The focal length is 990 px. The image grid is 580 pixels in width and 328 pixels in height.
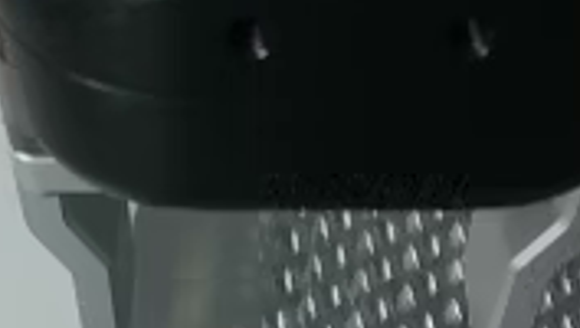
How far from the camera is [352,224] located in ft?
1.39

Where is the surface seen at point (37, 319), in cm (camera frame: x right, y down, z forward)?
(-9.2, 5.6, 35.4)

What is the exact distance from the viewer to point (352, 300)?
0.40m

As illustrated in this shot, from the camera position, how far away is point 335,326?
1.273ft

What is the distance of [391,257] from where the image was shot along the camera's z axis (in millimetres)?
418

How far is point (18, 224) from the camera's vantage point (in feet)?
1.24

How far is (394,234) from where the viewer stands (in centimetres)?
42.7

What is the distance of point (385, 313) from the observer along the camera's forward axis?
1.317 feet

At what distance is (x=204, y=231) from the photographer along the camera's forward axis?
0.40 meters

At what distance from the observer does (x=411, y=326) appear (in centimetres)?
39.8
